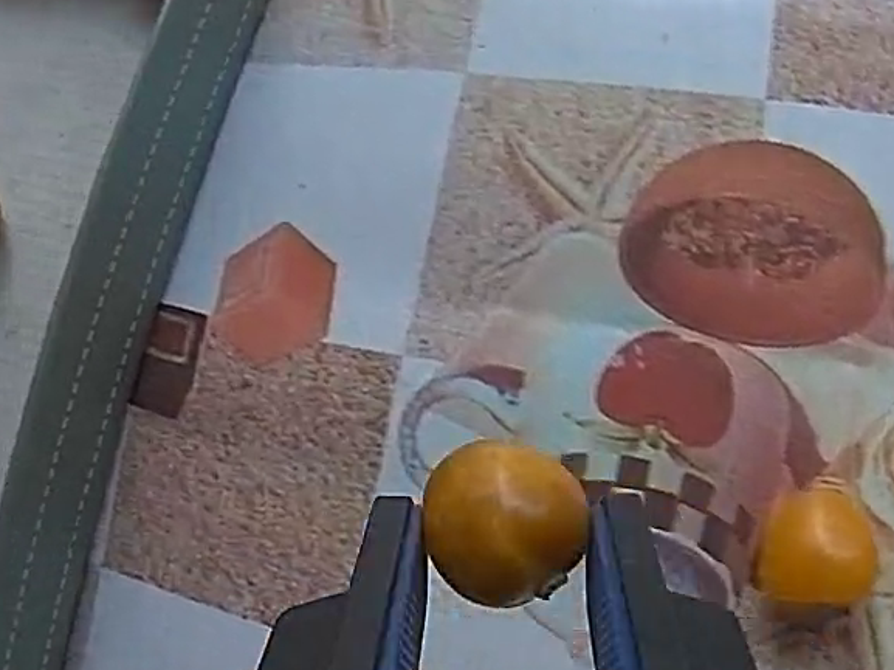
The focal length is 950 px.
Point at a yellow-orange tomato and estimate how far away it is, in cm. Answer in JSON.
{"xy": [505, 521], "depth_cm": 11.0}
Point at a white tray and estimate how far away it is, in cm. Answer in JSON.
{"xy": [200, 100], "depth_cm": 21.1}
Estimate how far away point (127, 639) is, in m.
0.201
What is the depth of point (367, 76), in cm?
21.5
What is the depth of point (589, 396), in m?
0.185
